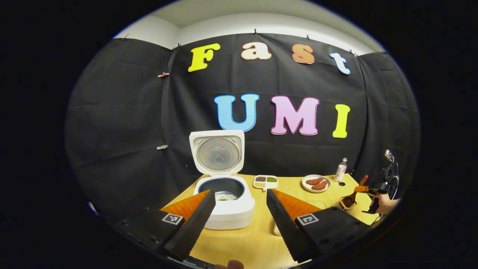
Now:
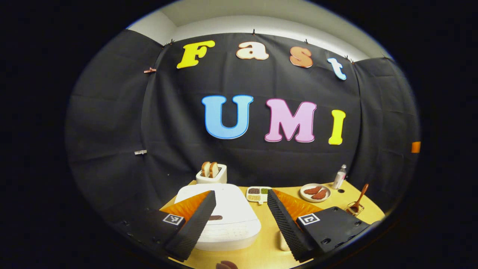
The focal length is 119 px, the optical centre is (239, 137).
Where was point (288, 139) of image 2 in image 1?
[292, 132]
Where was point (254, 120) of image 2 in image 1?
[261, 116]
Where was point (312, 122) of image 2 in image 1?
[315, 116]
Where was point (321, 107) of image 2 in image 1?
[324, 102]
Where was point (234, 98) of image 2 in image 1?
[242, 97]
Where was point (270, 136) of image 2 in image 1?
[275, 129]
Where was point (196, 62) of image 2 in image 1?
[205, 65]
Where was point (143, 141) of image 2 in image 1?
[164, 137]
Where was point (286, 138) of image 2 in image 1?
[291, 131]
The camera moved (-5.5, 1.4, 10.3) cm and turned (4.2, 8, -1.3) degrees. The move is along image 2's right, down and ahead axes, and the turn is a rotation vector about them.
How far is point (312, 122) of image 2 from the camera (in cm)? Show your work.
In image 1: (315, 116)
Lens distortion: too large to triangulate
Depth ≈ 69.8 cm
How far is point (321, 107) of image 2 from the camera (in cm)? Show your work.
In image 1: (324, 102)
Lens distortion: too large to triangulate
Depth ≈ 68.0 cm
